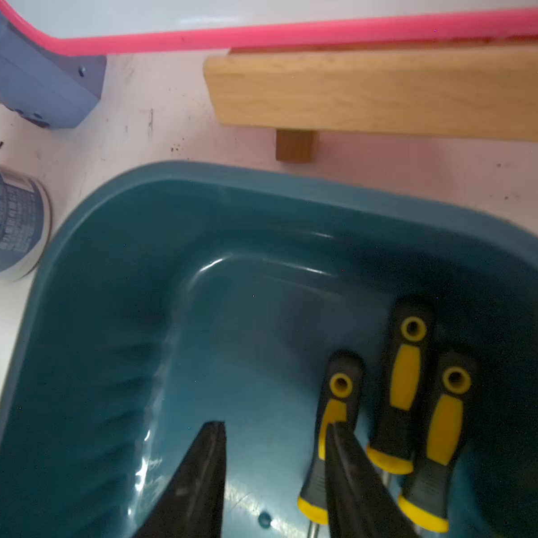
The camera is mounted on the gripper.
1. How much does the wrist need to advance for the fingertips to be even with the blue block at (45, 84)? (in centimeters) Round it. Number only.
12
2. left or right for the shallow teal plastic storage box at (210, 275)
left
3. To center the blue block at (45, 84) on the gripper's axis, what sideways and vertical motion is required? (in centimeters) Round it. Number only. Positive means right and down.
[-13, -10]
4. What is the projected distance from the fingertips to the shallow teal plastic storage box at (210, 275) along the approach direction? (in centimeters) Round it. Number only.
7
